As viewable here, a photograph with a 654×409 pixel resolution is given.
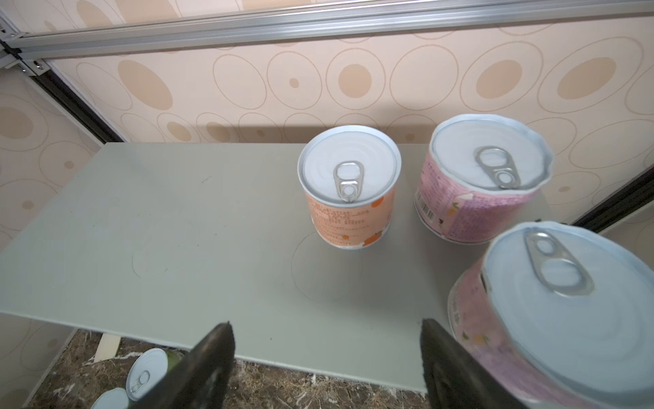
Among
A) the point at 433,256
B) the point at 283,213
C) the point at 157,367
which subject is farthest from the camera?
the point at 157,367

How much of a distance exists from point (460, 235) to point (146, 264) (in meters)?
0.27

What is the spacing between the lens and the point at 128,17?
38.2 centimetres

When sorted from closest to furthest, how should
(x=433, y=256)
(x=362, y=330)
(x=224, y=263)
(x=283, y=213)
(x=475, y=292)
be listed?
(x=475, y=292)
(x=362, y=330)
(x=433, y=256)
(x=224, y=263)
(x=283, y=213)

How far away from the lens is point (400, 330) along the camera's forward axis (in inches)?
6.17

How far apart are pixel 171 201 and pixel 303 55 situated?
0.29 metres

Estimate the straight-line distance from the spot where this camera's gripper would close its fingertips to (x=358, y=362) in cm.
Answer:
7.6

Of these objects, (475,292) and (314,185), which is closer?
(475,292)

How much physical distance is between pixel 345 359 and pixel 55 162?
2.535 feet

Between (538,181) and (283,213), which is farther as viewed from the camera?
(283,213)

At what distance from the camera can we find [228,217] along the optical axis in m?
0.23

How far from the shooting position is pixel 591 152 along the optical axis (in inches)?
16.31

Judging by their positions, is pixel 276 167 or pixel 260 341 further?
pixel 276 167

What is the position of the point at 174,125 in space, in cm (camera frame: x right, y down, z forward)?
(-37.8, -17.8, 56.8)

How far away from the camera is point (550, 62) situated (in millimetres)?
322

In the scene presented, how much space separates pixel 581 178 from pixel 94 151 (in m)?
1.14

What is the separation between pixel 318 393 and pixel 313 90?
52.6 centimetres

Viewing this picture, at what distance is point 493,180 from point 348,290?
0.12m

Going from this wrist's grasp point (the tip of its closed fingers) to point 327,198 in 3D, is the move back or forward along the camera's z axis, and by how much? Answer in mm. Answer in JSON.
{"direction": "forward", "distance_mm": 60}

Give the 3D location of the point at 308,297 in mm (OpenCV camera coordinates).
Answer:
(-14, 69, 178)

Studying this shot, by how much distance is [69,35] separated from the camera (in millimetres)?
399

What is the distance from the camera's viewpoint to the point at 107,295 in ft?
0.65

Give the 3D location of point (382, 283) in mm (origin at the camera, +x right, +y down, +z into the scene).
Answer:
(42, 59, 176)

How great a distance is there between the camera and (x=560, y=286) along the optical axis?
0.11 meters

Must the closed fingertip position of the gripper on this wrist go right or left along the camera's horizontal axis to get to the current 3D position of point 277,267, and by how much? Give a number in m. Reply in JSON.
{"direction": "left", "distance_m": 0.041}

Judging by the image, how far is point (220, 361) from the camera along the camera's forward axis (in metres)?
0.09

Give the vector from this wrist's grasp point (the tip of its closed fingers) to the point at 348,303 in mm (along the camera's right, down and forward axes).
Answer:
(17, 21, 77)
